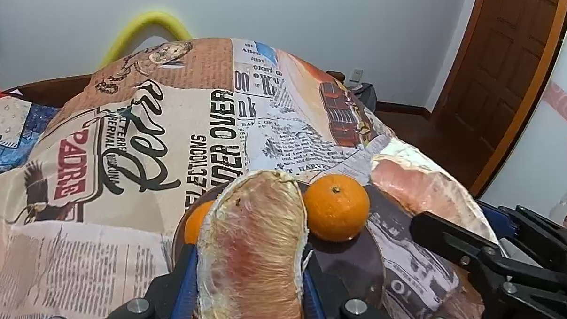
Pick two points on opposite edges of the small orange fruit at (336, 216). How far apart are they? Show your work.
True size ≈ 6.3 cm
Opposite edges: (336, 175), (336, 241)
Size in the image = 241 - 175 = 66 px
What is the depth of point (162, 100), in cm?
46.3
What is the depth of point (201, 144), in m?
0.41
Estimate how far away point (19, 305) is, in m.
0.17
